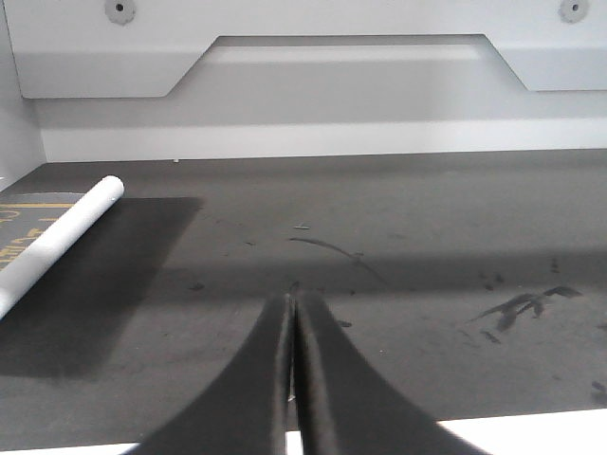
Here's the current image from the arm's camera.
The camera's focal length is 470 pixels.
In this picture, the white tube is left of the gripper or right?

left

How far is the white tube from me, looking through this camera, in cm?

40.3 centimetres

